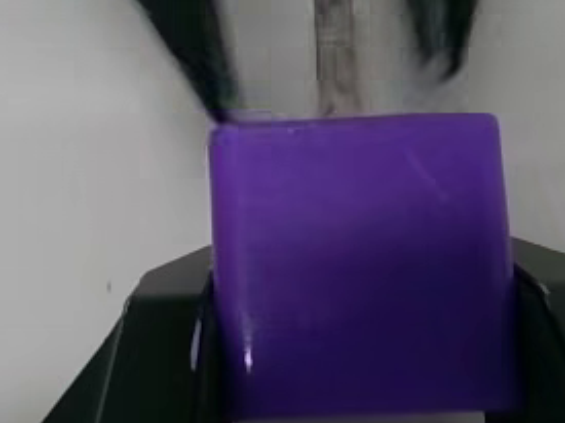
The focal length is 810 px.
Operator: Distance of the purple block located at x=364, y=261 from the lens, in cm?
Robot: 7.7 centimetres
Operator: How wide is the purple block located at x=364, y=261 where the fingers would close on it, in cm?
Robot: 2.9 centimetres
